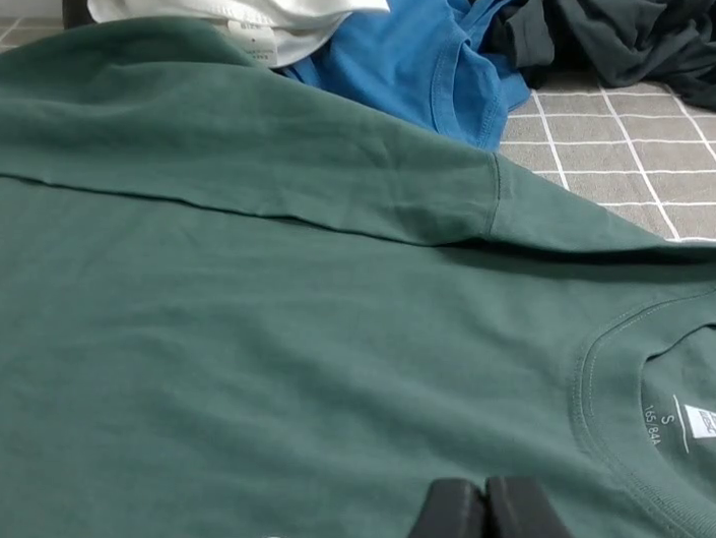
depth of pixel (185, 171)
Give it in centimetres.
49 cm
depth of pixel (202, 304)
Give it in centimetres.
42 cm
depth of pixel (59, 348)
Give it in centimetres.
39 cm
